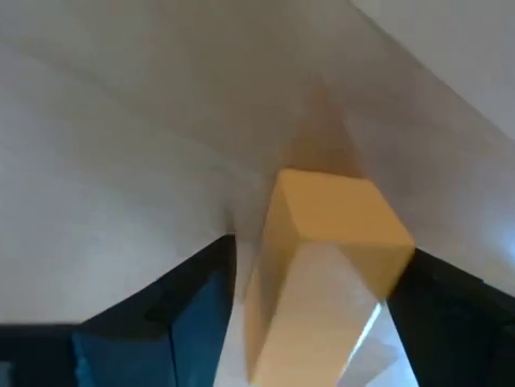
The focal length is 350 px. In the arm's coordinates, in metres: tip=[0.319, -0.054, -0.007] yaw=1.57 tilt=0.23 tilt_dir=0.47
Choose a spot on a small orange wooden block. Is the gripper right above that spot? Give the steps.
Small orange wooden block: at (326, 258)
Spot straight below the gripper: (309, 251)
Offset right in the image ≈ -0.001 m
Offset up in the image ≈ 0.018 m
Image right, in the arm's axes = (cos(yaw), sin(yaw)) = (cos(1.57), sin(1.57)) = (0.001, 1.000)
Image up, in the arm's axes = (-sin(yaw), cos(yaw)) = (-1.000, 0.001)
Move = offset right · image right + offset up · image up = -0.001 · (0.001, 1.000) + 0.018 · (-1.000, 0.001) = (-0.018, -0.001) m
Goal = tip + move = (0.319, -0.054) + (-0.018, -0.001) = (0.301, -0.055) m
Length of the move = √((-0.018)² + (-0.001)²) = 0.018 m
Lined up (within 0.02 m)? 0.018 < 0.02, so yes
